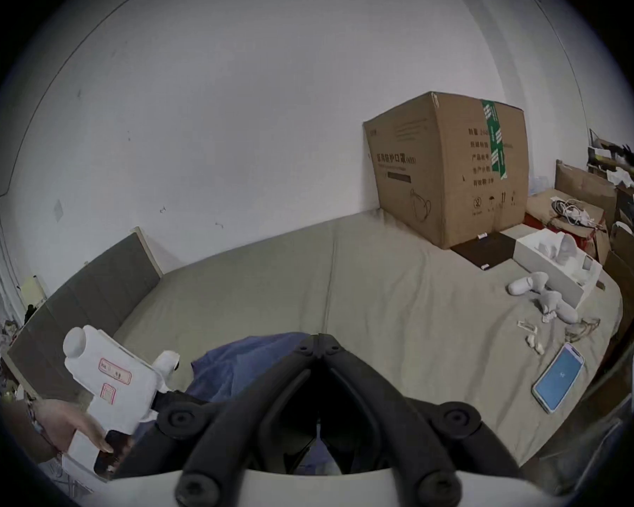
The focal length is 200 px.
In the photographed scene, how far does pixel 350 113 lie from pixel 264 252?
2.842ft

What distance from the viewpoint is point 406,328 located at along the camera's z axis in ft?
1.22

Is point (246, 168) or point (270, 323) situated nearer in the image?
point (270, 323)

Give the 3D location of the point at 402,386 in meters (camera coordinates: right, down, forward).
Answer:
(0.144, 0.223, 0.268)

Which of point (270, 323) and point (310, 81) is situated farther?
point (310, 81)

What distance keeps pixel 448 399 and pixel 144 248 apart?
5.262 feet

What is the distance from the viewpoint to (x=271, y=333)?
45.8cm

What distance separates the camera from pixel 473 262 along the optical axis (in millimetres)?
480

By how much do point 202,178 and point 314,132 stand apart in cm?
66.6

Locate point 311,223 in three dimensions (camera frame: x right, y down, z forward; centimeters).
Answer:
(-3.4, -17.1, 114.5)

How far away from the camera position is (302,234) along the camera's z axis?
3.383 feet

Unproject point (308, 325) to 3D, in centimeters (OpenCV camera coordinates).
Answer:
(-2.0, 17.2, 45.5)

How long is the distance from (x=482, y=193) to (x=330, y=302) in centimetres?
62.6

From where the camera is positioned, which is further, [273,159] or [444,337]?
[273,159]

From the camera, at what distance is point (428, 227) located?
662 mm

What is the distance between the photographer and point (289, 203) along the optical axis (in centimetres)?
107.9

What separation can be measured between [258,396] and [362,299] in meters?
0.46

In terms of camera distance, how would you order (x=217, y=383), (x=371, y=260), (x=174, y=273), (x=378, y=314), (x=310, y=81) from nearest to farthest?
(x=217, y=383) → (x=378, y=314) → (x=371, y=260) → (x=310, y=81) → (x=174, y=273)

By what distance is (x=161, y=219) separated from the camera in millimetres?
1006

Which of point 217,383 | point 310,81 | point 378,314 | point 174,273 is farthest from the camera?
point 174,273

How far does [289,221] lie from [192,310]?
70.0 centimetres

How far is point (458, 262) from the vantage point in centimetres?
50.4

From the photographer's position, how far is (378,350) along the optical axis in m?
0.35
